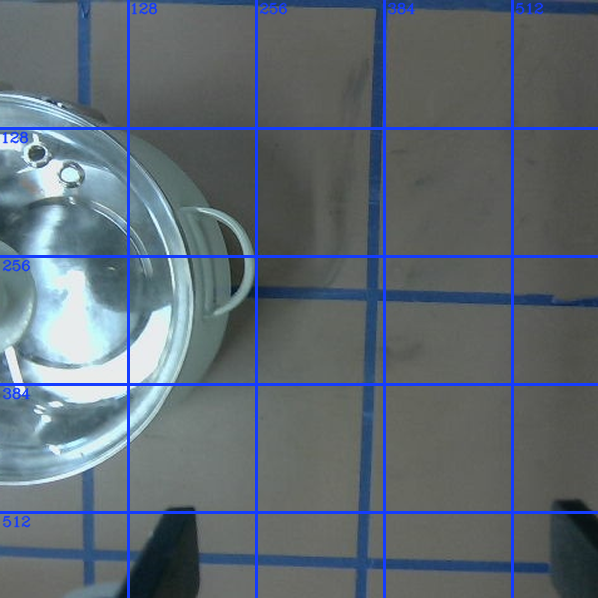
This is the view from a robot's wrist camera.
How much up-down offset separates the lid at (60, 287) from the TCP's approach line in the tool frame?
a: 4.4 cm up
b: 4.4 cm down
a: 4.4 cm up
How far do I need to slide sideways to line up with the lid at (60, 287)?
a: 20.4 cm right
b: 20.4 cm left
b: 20.4 cm left
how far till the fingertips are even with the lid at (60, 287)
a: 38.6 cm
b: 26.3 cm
b: 26.3 cm
